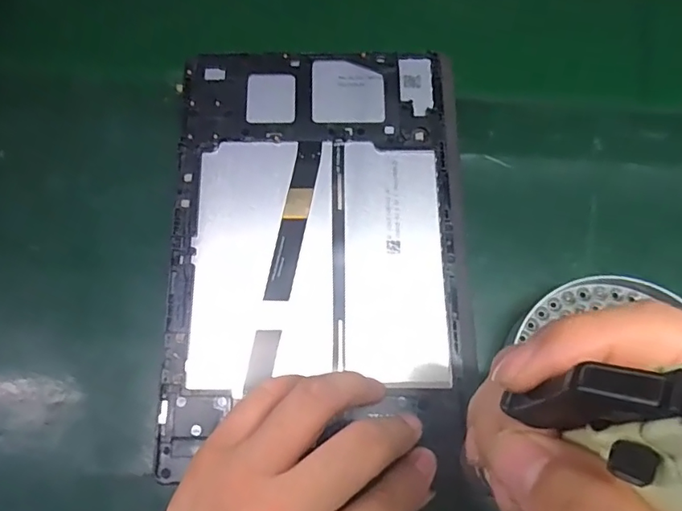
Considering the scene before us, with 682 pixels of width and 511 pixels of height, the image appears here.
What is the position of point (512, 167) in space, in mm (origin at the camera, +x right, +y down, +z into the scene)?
(104, -53, 328)

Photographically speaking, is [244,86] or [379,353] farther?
[244,86]

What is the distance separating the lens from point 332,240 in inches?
11.10

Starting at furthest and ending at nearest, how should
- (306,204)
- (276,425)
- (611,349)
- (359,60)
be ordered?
(359,60) → (306,204) → (276,425) → (611,349)

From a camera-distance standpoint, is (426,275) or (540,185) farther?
(540,185)

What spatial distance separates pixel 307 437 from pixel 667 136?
0.964 ft

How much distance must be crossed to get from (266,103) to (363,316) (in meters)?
0.14

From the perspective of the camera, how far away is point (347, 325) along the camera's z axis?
26.9cm

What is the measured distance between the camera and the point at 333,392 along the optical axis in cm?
21.4

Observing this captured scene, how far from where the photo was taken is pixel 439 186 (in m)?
0.30

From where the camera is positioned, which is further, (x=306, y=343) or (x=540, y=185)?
(x=540, y=185)

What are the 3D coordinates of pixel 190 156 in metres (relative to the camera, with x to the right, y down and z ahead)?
(-0.085, -0.056, 0.293)

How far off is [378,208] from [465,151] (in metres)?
0.08

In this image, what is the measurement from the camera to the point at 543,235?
315 millimetres

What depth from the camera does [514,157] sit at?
33.1 centimetres

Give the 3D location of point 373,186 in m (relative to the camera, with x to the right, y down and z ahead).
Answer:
(0.018, -0.038, 0.293)

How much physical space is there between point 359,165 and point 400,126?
0.116 ft

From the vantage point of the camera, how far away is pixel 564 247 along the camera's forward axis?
314 mm

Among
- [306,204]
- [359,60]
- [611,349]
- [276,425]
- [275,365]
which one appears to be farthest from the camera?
[359,60]

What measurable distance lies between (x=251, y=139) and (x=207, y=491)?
0.19m

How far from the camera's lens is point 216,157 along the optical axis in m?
0.29

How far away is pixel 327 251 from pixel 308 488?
0.13 metres

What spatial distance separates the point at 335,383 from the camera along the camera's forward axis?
218mm
